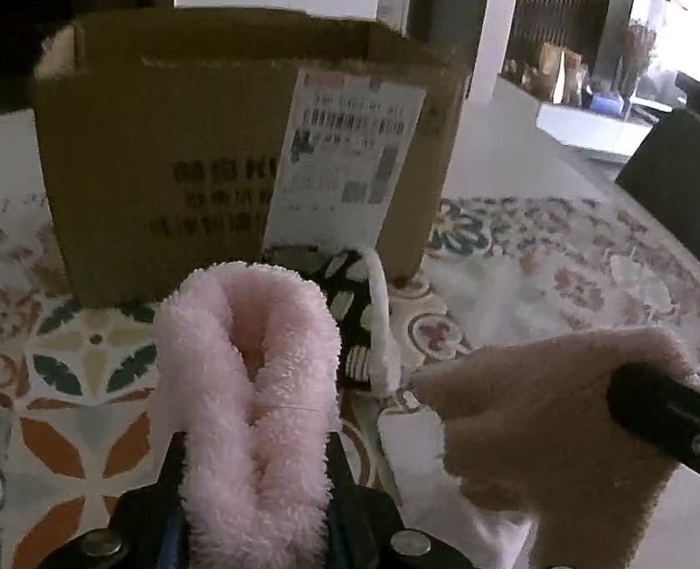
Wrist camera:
Query: At what distance from the camera does the light pink fluffy sock at (x=252, y=385) appear? Give it in m.
Result: It's about 0.111 meters away.
Query: In terms of depth, which comes first from the camera: the spot at pixel (x=629, y=140) or the open cardboard box at (x=244, y=151)?
Result: The open cardboard box at (x=244, y=151) is the nearer one.
Query: Compare the depth of the spot at pixel (x=652, y=144) and the spot at pixel (x=16, y=228). Which is farther?
Result: Probably the spot at pixel (x=652, y=144).
Query: What is the distance between the camera and the white paper tag at (x=428, y=460)? Give it in m.
Result: Roughly 0.249 meters from the viewpoint.
